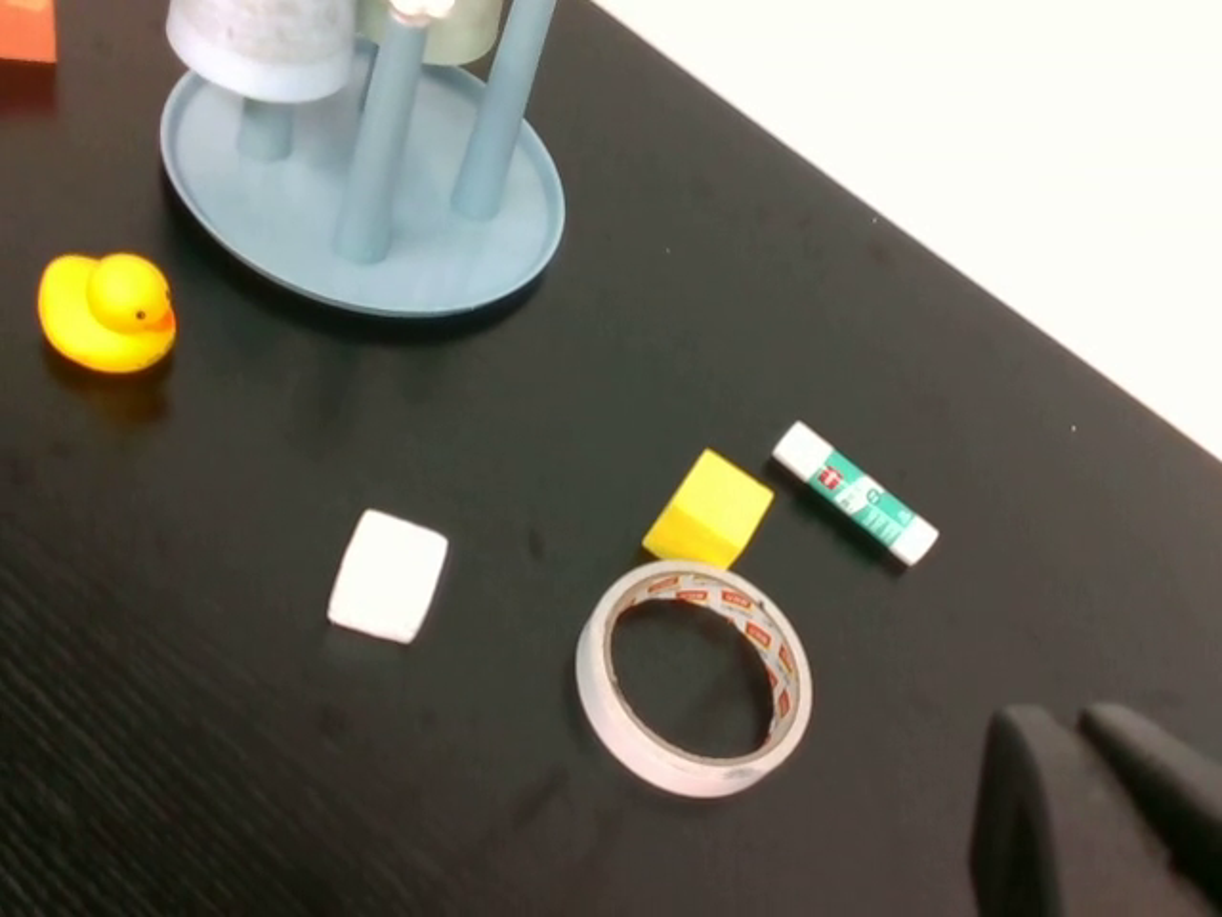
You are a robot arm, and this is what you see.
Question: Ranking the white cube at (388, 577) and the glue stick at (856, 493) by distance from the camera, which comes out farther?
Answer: The glue stick is the more distant one.

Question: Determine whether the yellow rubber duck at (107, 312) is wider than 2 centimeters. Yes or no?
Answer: yes

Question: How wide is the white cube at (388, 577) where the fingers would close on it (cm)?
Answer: 3.5 centimeters or so.

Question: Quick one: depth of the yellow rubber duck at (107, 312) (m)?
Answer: Looks like 0.444 meters.

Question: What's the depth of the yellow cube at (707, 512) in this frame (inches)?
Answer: About 18.6 inches.

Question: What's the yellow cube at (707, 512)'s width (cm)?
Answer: That'd be about 3.7 centimeters.

